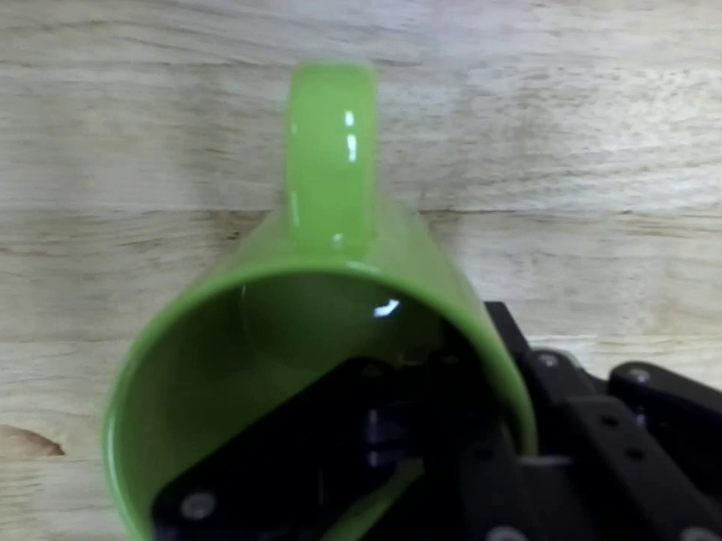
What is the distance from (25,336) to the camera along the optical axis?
218 millimetres

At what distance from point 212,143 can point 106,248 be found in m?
0.057

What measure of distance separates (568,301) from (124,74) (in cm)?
18.5

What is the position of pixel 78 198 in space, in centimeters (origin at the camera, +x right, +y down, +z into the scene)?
(-10.3, -2.6, 20.4)

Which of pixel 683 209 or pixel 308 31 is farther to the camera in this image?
pixel 683 209

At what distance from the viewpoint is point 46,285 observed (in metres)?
0.212

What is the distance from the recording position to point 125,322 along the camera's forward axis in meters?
0.217

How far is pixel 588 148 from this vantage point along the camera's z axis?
0.668 ft

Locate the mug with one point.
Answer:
[332, 188]

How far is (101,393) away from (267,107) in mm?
133

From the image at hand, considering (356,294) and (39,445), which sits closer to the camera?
(356,294)

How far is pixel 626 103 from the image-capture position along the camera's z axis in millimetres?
200

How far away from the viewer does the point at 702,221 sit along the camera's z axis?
0.212m

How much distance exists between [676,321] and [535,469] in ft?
0.539

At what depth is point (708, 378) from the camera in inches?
9.13

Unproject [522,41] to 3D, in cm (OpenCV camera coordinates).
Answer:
(5.7, -8.0, 19.3)

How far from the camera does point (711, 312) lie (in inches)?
8.79
